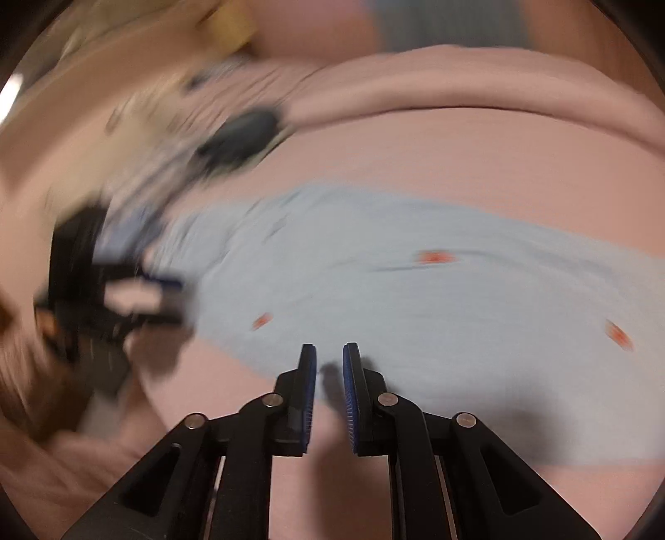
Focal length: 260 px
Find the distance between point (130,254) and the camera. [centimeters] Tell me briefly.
The range from the camera to point (130,254) is 43.4cm.
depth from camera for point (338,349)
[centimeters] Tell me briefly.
Measured from the camera, point (338,349) is 15.8cm away.
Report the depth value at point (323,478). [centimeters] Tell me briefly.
Point (323,478) appears at a camera distance of 10.9cm.
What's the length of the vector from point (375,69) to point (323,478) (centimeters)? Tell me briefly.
Point (375,69) and point (323,478) are 98.7cm apart.
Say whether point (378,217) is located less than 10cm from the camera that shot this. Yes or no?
No
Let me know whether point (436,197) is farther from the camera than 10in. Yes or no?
No
